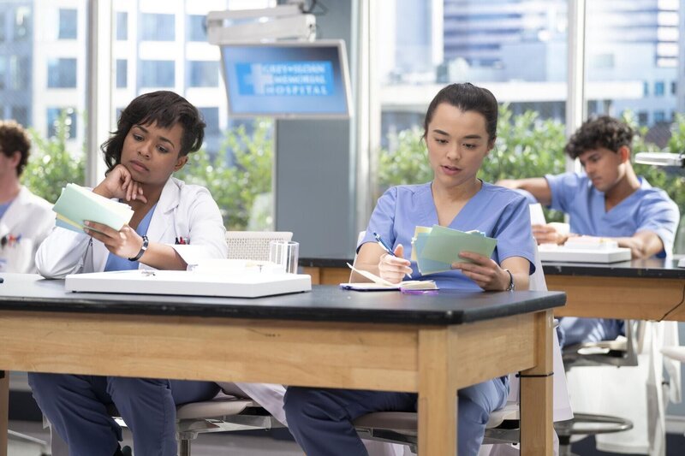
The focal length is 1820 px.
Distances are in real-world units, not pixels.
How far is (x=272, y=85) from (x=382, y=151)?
0.74 m

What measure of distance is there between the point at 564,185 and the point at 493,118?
3221mm

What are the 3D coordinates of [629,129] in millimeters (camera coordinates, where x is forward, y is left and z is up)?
(7609, -1202, 412)

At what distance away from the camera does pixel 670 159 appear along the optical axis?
655 cm

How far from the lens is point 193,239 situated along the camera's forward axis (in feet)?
16.2

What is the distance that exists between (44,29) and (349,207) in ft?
6.81

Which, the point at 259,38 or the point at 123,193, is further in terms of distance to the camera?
the point at 259,38

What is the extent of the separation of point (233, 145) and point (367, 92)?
2.79 ft

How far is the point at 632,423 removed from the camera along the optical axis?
7549 mm

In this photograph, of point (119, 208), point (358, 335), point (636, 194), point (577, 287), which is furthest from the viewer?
point (636, 194)

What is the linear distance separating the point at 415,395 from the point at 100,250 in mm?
1062

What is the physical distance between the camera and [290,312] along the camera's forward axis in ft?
11.5

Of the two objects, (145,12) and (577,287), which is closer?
(577,287)

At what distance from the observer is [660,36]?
27.6 feet

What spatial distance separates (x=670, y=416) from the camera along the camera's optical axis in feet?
26.8

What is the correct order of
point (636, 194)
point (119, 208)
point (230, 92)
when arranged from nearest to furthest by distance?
1. point (119, 208)
2. point (636, 194)
3. point (230, 92)

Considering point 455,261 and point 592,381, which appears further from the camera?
point 592,381

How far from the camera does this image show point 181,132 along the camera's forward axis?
511 centimetres

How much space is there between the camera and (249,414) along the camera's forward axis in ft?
15.1

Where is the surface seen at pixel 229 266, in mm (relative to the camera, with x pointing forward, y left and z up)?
(4086, 255, -87)

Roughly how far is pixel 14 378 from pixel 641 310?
4053mm

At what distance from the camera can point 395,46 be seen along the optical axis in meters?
9.17

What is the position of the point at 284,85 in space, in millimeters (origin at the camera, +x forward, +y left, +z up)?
(8810, 280, 693)
